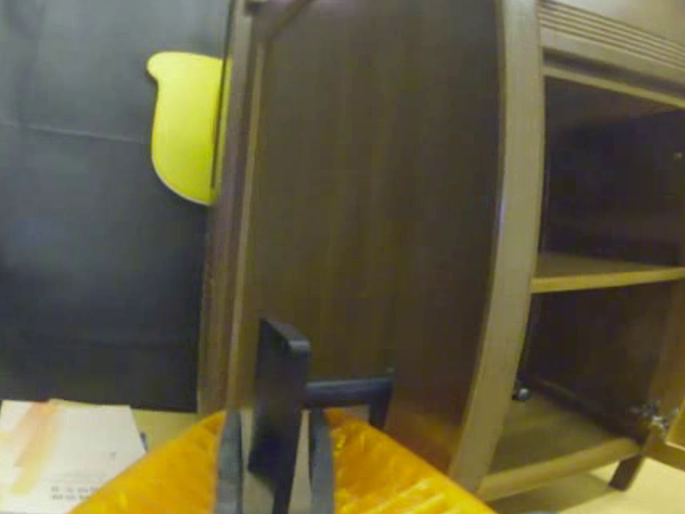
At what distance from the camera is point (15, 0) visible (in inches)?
27.00

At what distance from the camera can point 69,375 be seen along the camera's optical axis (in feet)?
2.77

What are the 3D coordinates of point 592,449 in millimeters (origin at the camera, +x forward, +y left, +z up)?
(633, -367, -330)

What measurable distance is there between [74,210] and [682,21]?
1.01 metres

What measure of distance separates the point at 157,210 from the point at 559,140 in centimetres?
75.3

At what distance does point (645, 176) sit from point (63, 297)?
980mm

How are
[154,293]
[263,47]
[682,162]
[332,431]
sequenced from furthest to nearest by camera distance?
1. [154,293]
2. [682,162]
3. [263,47]
4. [332,431]

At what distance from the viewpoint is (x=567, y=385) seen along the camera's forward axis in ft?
2.70

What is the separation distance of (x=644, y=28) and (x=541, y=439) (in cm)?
64.5

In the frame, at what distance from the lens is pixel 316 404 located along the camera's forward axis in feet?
0.45

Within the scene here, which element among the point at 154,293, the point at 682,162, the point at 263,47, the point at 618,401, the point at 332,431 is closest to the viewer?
the point at 332,431

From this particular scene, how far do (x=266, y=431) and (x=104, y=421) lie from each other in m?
0.59

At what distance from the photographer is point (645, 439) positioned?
2.013 feet

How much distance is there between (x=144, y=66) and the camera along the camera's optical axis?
0.85 meters

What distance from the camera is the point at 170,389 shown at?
37.14 inches

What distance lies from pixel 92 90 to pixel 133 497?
909mm

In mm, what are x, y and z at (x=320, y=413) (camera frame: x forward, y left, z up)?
(136, 5, -50)

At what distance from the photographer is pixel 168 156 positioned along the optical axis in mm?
895

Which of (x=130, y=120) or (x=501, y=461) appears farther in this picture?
(x=130, y=120)

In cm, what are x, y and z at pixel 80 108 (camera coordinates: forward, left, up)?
(79.4, 47.0, 29.3)

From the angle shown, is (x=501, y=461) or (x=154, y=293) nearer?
(x=501, y=461)

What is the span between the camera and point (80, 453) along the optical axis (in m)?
0.50

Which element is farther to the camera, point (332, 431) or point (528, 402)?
point (528, 402)
